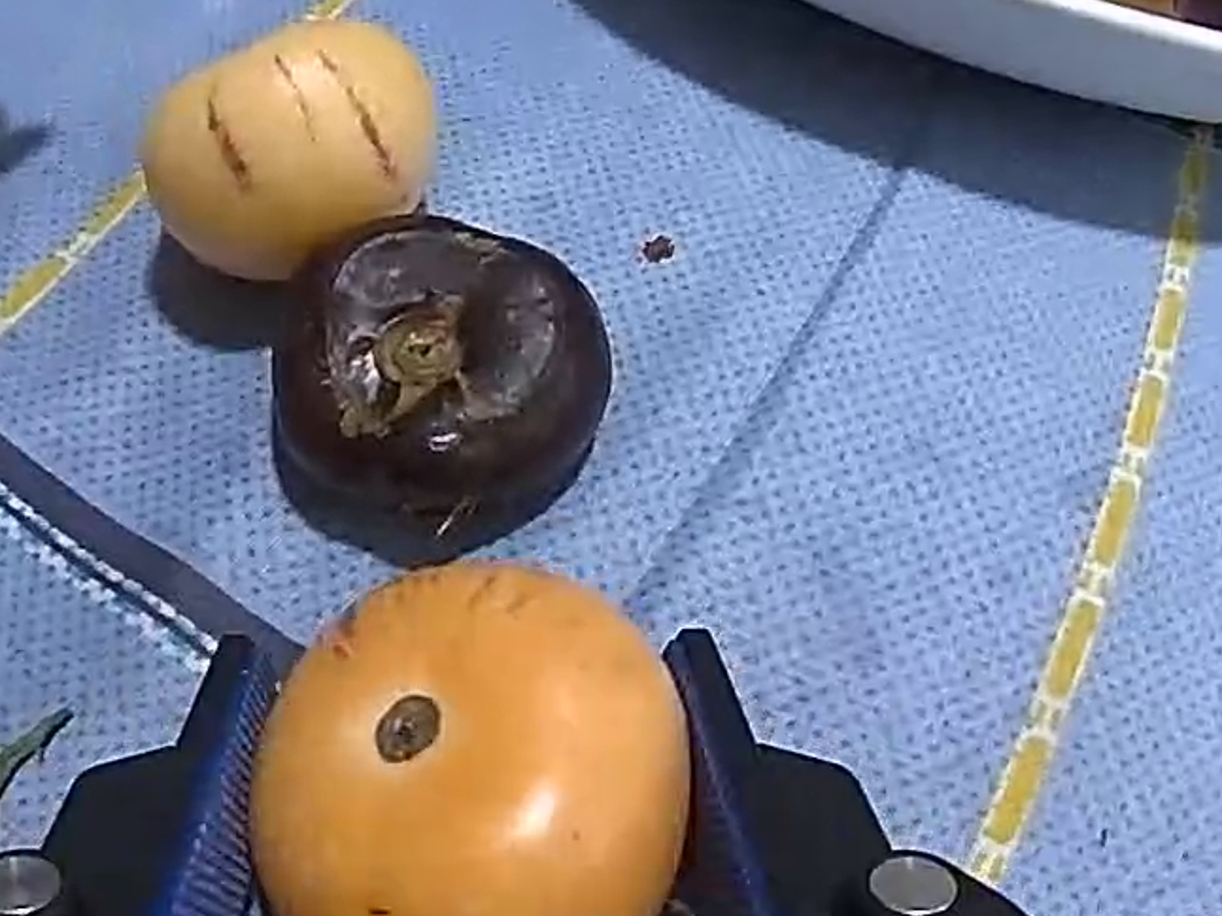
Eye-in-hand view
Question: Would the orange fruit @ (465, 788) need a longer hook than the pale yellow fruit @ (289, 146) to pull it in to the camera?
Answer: no

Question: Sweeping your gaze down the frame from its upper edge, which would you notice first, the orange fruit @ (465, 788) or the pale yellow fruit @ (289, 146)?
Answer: the pale yellow fruit

